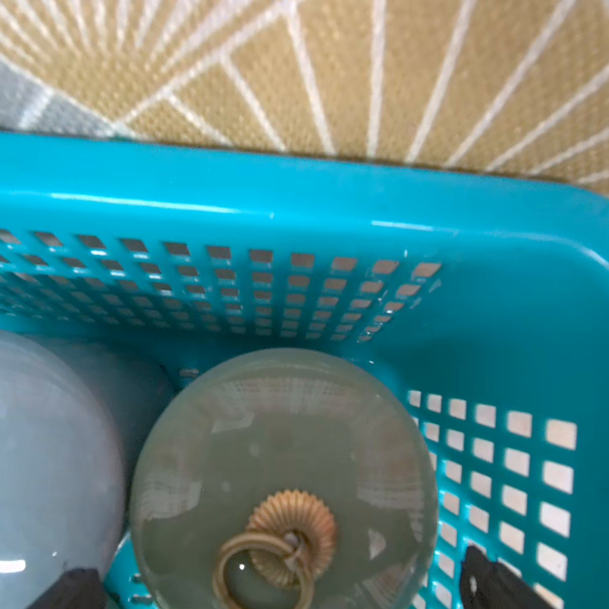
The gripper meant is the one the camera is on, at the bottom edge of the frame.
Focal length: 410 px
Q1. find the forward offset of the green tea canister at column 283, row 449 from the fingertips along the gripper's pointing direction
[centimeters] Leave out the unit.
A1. 2.0

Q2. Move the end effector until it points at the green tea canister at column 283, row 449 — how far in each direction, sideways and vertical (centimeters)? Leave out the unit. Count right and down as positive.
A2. (0.1, -2.5)

